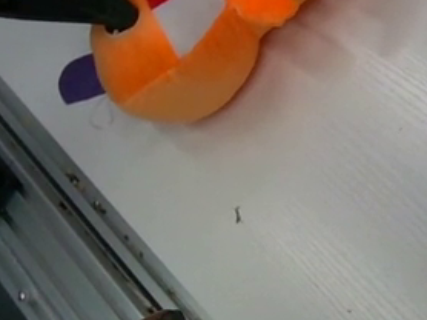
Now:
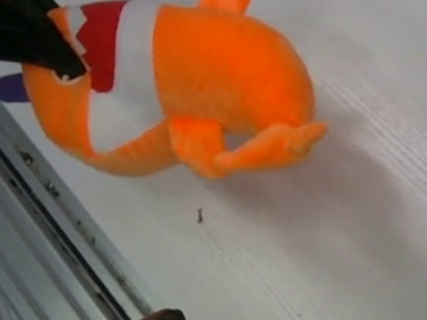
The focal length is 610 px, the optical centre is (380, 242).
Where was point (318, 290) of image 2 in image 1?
[368, 281]
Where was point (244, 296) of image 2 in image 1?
[291, 296]
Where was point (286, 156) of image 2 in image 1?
moved
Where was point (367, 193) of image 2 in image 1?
[411, 166]
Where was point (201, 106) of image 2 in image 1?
moved
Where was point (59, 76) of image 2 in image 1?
moved
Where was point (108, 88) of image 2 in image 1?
moved
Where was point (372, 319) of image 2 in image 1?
out of view
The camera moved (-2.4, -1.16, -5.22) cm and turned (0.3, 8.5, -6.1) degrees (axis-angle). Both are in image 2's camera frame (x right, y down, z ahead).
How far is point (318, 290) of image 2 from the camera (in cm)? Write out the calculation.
Match in image 1: (368, 281)
Lens distortion: small
With the camera's turn undone = (368, 281) rotated by (-0.3, -8.5, 6.1) degrees = (272, 278)
Parallax in x = 272 − 318 = -46 px
Pixels from centre = 272 − 380 = -108 px
Depth = (focal length × move right − pixels from centre × move ahead) / parallax = (610 × (-2.4) − (-108) × (-5.22)) / (-46) = (-1464 − 563.76) / (-46) = -2027.76 / (-46) = 44.1 cm
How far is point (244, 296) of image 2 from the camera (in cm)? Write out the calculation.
Match in image 1: (291, 296)
Lens distortion: small
With the camera's turn undone = (291, 296) rotated by (-0.3, -8.5, 6.1) degrees = (190, 286)
Parallax in x = 190 − 244 = -54 px
Pixels from centre = 190 − 380 = -190 px
Depth = (focal length × move right − pixels from centre × move ahead) / parallax = (610 × (-2.4) − (-190) × (-5.22)) / (-54) = (-1464 − 991.8) / (-54) = -2455.8 / (-54) = 45.5 cm
